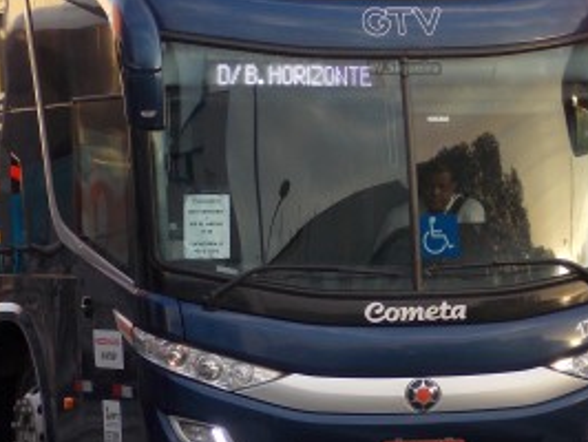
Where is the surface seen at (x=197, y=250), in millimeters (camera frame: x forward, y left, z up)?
(13886, 432, -134)

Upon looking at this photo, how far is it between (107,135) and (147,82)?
3.20ft

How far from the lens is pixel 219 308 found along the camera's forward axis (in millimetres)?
13835

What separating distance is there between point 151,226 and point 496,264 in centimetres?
159

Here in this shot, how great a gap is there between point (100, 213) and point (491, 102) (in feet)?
6.22

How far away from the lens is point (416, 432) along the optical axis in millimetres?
13895

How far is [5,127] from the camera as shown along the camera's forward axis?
1577cm

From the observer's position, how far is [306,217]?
13.9 meters

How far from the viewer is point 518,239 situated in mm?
14237

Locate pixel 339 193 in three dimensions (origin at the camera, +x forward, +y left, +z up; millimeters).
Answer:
(13992, -205, 125)

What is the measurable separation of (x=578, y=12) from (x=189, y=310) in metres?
2.36

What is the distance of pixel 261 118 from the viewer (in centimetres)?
1398

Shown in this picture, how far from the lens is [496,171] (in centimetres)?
1422

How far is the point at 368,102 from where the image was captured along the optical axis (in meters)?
14.1

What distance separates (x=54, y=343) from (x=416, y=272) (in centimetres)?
206

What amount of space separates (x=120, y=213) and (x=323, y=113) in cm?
105

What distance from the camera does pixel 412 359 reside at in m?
13.9

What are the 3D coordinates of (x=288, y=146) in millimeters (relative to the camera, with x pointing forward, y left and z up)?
(13984, 25, 335)
